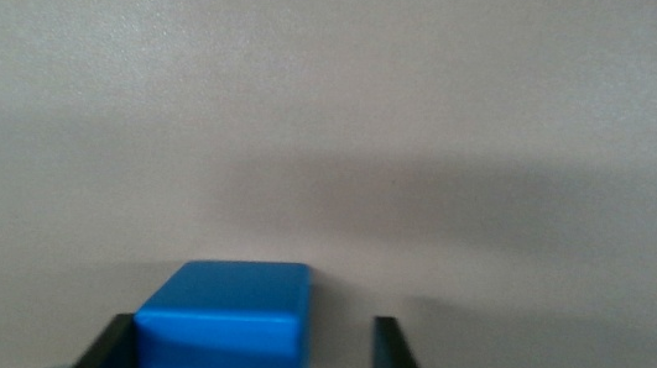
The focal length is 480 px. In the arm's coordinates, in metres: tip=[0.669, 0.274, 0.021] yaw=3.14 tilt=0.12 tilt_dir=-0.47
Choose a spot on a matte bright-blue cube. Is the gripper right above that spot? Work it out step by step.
Matte bright-blue cube: pixel (223, 357)
Where the gripper would land: (261, 335)
Gap right in the picture ≈ -0.006 m
Gap up in the picture ≈ 0.005 m (measured in the arm's xy plane; from this camera angle, the point appears below the landing spot)
Picture right, in the arm's axes = (cos(yaw), sin(yaw)) = (cos(3.14), sin(3.14)) = (-1.000, 0.002)
Picture up, in the arm's axes = (-sin(yaw), cos(yaw)) = (-0.002, -1.000)
Move = gap right · picture right + gap up · picture up = -0.006 · (-1.000, 0.002) + 0.005 · (-0.002, -1.000) = (0.006, -0.005) m
New position = tip + move = (0.669, 0.274) + (0.006, -0.005) = (0.675, 0.269) m
Length of the move = √(0.006² + (-0.005)²) = 0.008 m
Lined up (within 0.02 m)? 0.008 < 0.02, so yes
